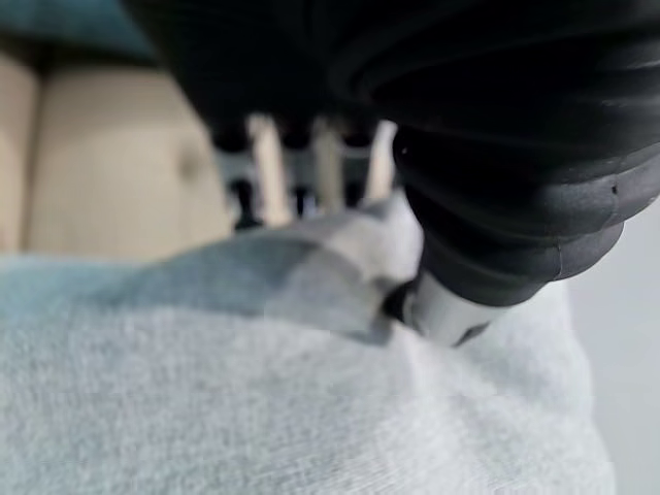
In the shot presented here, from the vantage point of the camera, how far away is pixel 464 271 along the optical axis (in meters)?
0.068

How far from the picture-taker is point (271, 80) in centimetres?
9.1

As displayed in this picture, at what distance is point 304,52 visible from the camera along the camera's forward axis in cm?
7.3

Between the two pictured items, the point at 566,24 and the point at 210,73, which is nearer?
the point at 566,24

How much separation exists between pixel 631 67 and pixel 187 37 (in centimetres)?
8.5

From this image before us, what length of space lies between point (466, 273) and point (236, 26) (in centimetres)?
7.4

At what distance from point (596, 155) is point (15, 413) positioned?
0.131 metres

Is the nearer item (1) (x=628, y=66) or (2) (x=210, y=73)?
(1) (x=628, y=66)

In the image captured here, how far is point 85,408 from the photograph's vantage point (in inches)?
3.03

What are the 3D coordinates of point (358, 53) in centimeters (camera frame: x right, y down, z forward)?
(0.4, -3.8, 5.8)

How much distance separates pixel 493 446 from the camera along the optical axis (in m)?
0.095

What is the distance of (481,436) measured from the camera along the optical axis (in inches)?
3.71

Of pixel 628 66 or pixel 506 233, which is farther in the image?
pixel 506 233

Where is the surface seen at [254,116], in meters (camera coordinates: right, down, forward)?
(-0.027, -0.048, 0.105)

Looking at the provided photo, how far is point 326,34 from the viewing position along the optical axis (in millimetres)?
60

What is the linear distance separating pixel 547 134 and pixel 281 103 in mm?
77

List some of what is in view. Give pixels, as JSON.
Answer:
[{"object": "grey cushion", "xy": [310, 392]}]

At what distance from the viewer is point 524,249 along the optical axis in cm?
6.5
